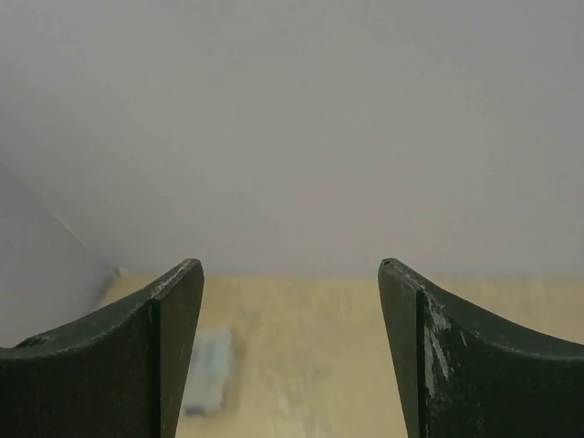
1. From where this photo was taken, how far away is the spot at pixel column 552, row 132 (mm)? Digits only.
441
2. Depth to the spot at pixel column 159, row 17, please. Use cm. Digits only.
47.9
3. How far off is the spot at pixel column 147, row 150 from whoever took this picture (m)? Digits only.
0.652
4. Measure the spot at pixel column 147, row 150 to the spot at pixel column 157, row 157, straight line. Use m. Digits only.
0.019
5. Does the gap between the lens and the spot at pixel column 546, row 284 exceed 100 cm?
no
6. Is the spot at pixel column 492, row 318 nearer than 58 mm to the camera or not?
no
